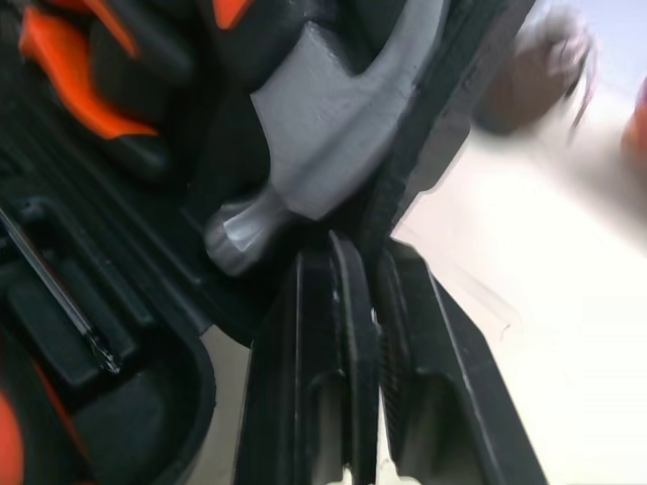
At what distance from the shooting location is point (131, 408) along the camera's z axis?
105mm

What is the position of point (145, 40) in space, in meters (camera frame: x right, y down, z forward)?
(-0.044, -0.049, 0.097)

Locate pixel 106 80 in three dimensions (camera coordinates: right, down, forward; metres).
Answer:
(-0.062, -0.047, 0.113)

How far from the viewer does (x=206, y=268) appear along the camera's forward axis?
11.8 cm

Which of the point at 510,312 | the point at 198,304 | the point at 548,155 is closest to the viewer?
the point at 198,304

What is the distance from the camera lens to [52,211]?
0.120 m

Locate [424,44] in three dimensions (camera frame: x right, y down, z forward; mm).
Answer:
(17, -34, 67)

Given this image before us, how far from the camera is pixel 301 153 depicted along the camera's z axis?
0.272 feet

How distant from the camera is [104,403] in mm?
104

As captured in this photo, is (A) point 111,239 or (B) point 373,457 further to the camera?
(A) point 111,239

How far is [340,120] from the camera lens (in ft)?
0.252

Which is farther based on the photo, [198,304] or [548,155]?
[548,155]

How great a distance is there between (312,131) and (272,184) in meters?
0.017

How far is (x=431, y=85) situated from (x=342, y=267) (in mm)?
35

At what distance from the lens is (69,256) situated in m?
0.117

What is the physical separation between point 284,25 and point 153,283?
7.8 cm

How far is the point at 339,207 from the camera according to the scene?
0.084 meters

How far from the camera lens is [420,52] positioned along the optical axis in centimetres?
6.7

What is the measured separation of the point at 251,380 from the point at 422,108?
5.4 cm

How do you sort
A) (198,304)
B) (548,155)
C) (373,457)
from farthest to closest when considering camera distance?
1. (548,155)
2. (198,304)
3. (373,457)

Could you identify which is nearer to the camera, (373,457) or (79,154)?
(373,457)

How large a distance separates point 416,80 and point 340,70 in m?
0.015

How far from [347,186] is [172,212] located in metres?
0.073
